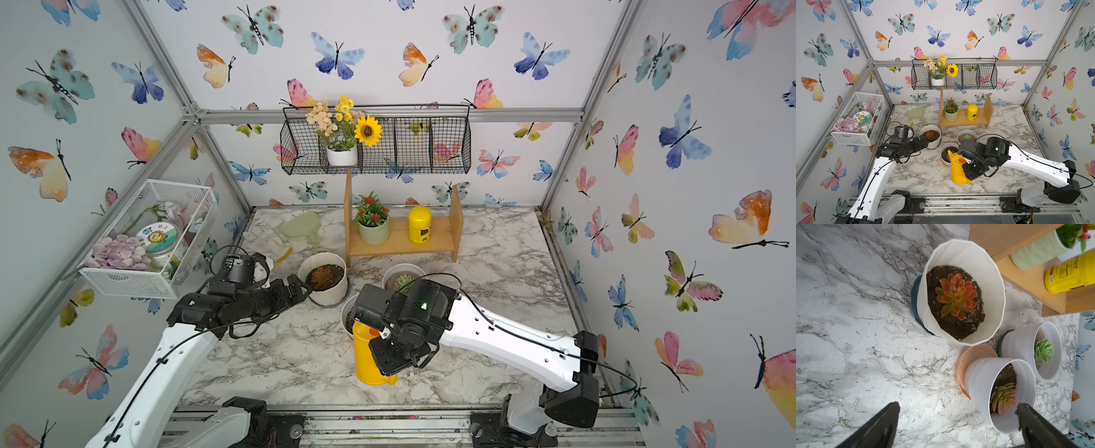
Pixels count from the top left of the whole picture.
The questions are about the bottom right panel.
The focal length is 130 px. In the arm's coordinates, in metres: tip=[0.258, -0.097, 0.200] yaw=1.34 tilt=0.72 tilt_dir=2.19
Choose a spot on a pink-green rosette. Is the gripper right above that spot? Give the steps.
Pink-green rosette: at (1004, 396)
Where the gripper would land: (911, 368)
Offset right in the image ≈ 0.160 m
Offset up in the image ≈ -0.052 m
Image right, in the arm's axes = (cos(yaw), sin(yaw)) = (cos(1.34), sin(1.34)) = (0.229, 0.973)
Image up, in the arm's axes = (-sin(yaw), cos(yaw)) = (-0.973, 0.229)
Move = offset right * image right + offset up * image up = 0.160 * (0.229, 0.973) + (-0.052) * (-0.973, 0.229) = (0.087, 0.144) m
Goal = tip + move = (0.258, -0.097) + (0.087, 0.144) = (0.345, 0.047) m
Distance to move = sqrt(0.087^2 + 0.144^2) = 0.168 m
Lined up (within 0.02 m)? 0.168 >= 0.02, so no
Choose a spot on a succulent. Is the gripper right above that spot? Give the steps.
Succulent: at (956, 296)
Where the gripper would land: (911, 368)
Offset right in the image ≈ 0.042 m
Offset up in the image ≈ 0.114 m
Image right, in the arm's axes = (cos(yaw), sin(yaw)) = (cos(1.34), sin(1.34)) = (0.229, 0.973)
Image up, in the arm's axes = (-sin(yaw), cos(yaw)) = (-0.973, 0.229)
Move = offset right * image right + offset up * image up = 0.042 * (0.229, 0.973) + 0.114 * (-0.973, 0.229) = (-0.101, 0.067) m
Goal = tip + move = (0.258, -0.097) + (-0.101, 0.067) = (0.157, -0.030) m
Distance to move = sqrt((-0.101)^2 + 0.067^2) = 0.121 m
Lined up (within 0.02 m)? 0.121 >= 0.02, so no
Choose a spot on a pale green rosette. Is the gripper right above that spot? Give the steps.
Pale green rosette: at (1045, 350)
Where the gripper would land: (911, 368)
Offset right in the image ≈ 0.283 m
Offset up in the image ≈ 0.033 m
Image right, in the arm's axes = (cos(yaw), sin(yaw)) = (cos(1.34), sin(1.34)) = (0.229, 0.973)
Image up, in the arm's axes = (-sin(yaw), cos(yaw)) = (-0.973, 0.229)
Move = offset right * image right + offset up * image up = 0.283 * (0.229, 0.973) + 0.033 * (-0.973, 0.229) = (0.033, 0.283) m
Goal = tip + move = (0.258, -0.097) + (0.033, 0.283) = (0.291, 0.186) m
Distance to move = sqrt(0.033^2 + 0.283^2) = 0.285 m
Lined up (within 0.02 m)? 0.285 >= 0.02, so no
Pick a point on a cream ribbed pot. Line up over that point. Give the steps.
Cream ribbed pot: at (990, 282)
Where the gripper would land: (911, 368)
Offset right in the image ≈ 0.112 m
Offset up in the image ≈ 0.150 m
Image right, in the arm's axes = (cos(yaw), sin(yaw)) = (cos(1.34), sin(1.34)) = (0.229, 0.973)
Image up, in the arm's axes = (-sin(yaw), cos(yaw)) = (-0.973, 0.229)
Move = offset right * image right + offset up * image up = 0.112 * (0.229, 0.973) + 0.150 * (-0.973, 0.229) = (-0.120, 0.143) m
Goal = tip + move = (0.258, -0.097) + (-0.120, 0.143) = (0.138, 0.046) m
Distance to move = sqrt((-0.120)^2 + 0.143^2) = 0.187 m
Lined up before moving (within 0.02 m)? 0.187 >= 0.02, so no
